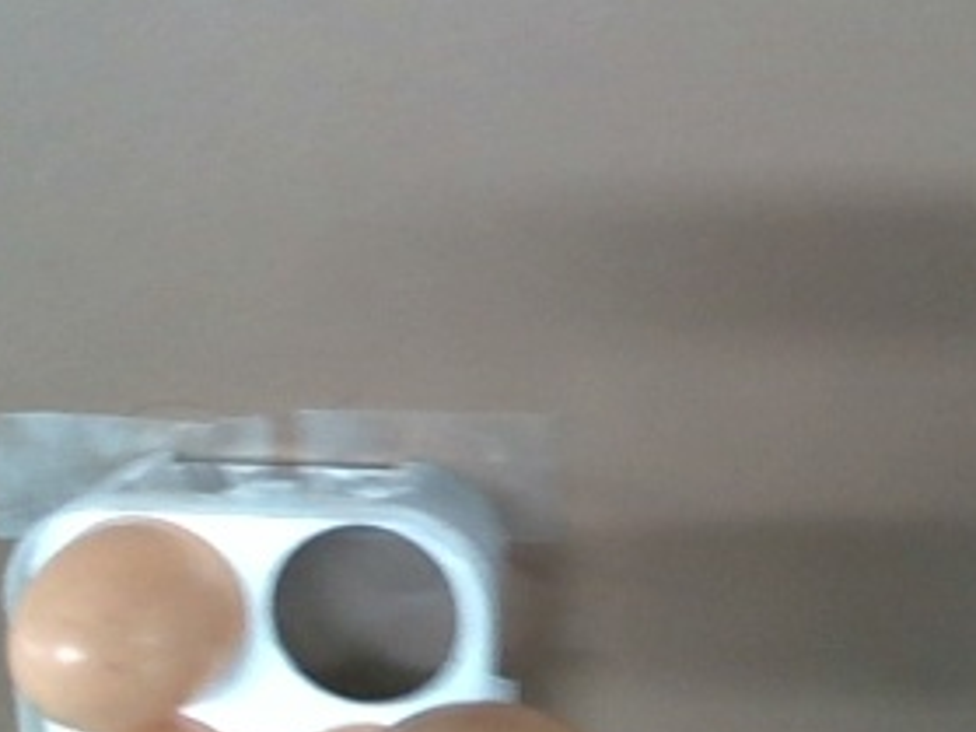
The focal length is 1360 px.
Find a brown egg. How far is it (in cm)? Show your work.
Position in the image: (127, 625)
Endpoints: (42, 711), (208, 545)
Size in pixels = √((208 − 42)² + (711 − 545)²) = 235 px
Real size ≈ 4.0 cm
Depth = focal length × real size ÷ size in pixels = 1360 × 4.0 ÷ 235 = 23.1 cm
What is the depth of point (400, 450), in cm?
29.8
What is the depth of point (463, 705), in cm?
15.7
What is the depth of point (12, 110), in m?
0.287
